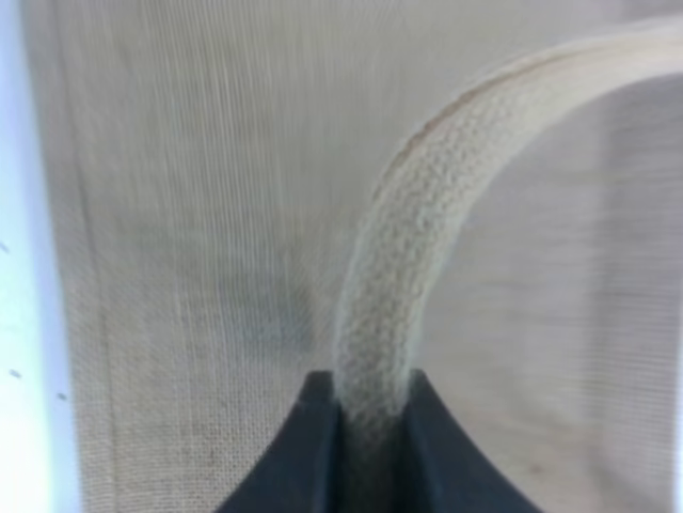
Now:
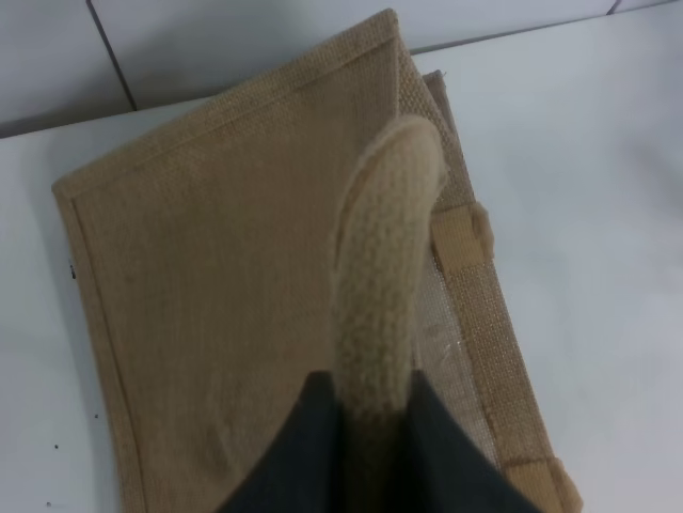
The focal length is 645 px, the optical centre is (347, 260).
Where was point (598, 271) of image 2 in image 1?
out of view
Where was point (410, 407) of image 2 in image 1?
on the gripper
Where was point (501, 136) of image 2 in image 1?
out of view
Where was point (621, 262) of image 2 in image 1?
out of view
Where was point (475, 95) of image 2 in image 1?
out of view
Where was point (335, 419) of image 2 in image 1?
on the gripper
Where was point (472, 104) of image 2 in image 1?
out of view
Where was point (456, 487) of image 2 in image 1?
on the gripper
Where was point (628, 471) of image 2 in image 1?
out of view
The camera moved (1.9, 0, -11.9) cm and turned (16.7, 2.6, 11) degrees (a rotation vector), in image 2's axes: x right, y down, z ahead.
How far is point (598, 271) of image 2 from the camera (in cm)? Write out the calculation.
Match in image 1: out of view, so can't triangulate
Depth by eye ≈ 40.7 cm
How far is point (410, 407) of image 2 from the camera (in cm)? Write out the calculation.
Match in image 1: it moves with the camera, so can't triangulate
Depth by eye ≈ 10.3 cm
